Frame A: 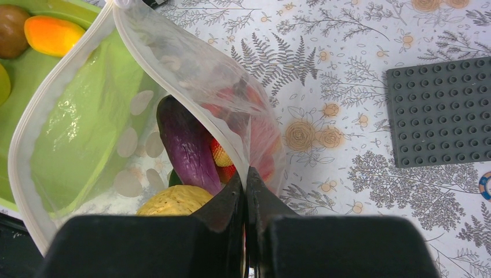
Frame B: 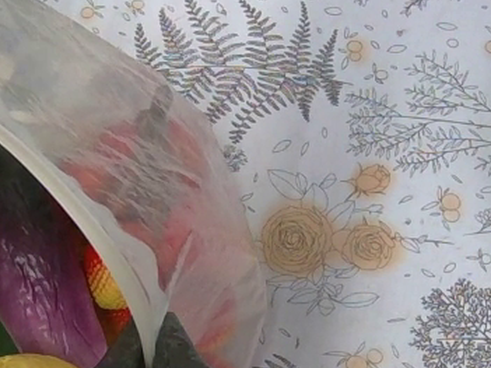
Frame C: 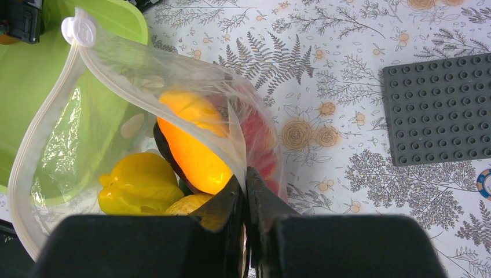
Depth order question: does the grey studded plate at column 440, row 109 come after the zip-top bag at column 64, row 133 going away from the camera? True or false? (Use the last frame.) true
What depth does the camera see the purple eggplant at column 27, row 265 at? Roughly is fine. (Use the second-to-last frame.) ~240 millimeters
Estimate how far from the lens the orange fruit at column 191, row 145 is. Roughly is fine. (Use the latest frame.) ~207 millimeters
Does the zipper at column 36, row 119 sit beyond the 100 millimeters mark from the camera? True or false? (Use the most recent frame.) true
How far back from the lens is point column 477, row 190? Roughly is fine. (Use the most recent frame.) ~304 millimeters
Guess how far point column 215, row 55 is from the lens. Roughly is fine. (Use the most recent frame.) ~379 millimeters
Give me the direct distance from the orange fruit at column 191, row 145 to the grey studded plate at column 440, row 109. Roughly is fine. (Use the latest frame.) ~305 millimeters
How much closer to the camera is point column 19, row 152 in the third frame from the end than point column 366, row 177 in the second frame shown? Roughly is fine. 215 millimeters
